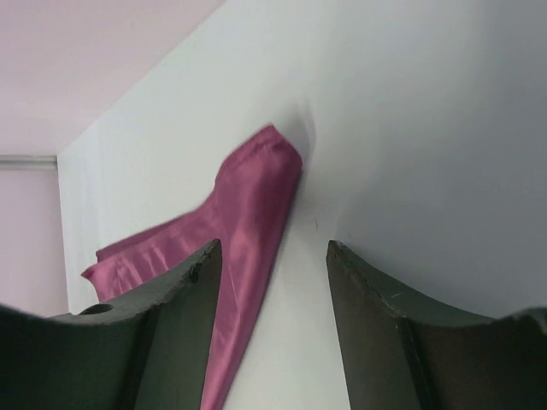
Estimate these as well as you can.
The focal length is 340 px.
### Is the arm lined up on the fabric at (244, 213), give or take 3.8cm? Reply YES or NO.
YES

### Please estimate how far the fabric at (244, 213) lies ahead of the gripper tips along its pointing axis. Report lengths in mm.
25mm

